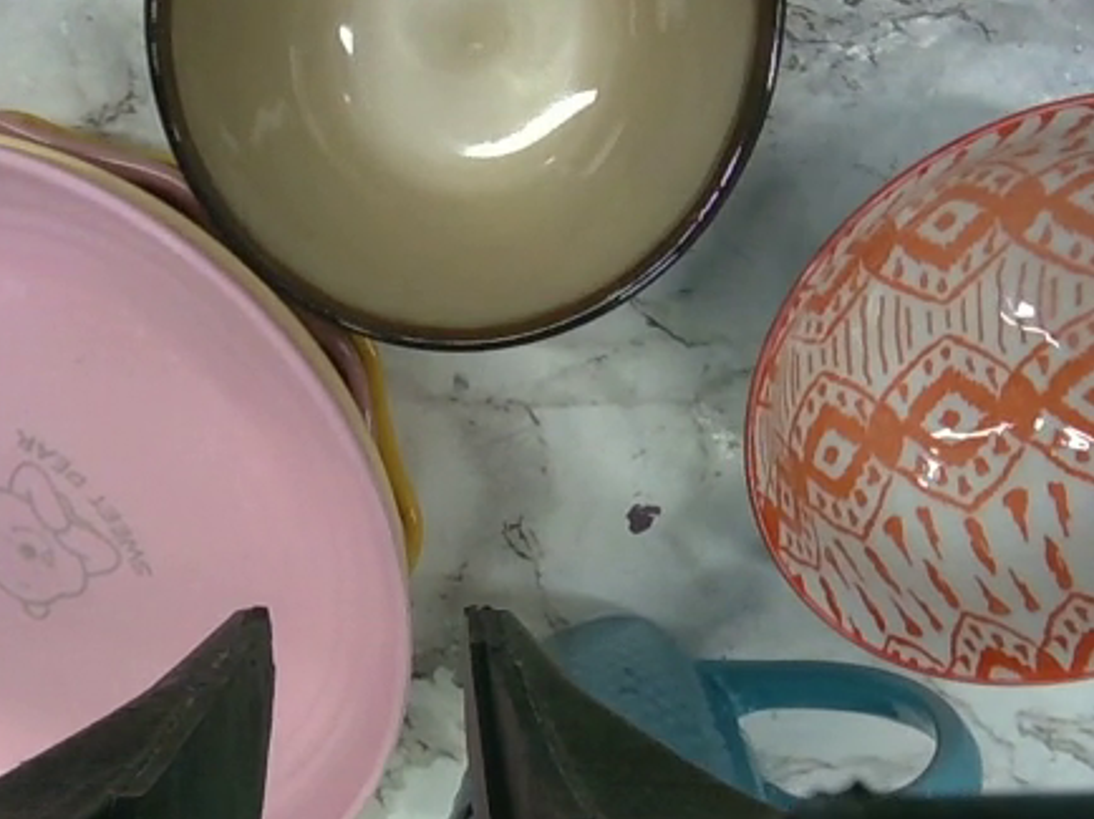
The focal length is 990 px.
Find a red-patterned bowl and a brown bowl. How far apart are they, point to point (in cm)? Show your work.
Red-patterned bowl: at (976, 427), depth ≈ 23.5 cm
Brown bowl: at (457, 112), depth ≈ 22.4 cm
Gap across the image ≈ 14.4 cm
Depth gap = 23.5 − 22.4 = 1.1 cm
Total distance = √(gap across the image² + depth gap²) = √(14.4² + 1.1²) = 14.4 cm
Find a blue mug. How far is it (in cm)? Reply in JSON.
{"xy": [681, 699], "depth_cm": 23.9}
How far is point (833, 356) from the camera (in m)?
0.228
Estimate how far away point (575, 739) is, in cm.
9.3
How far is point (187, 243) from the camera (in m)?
0.179
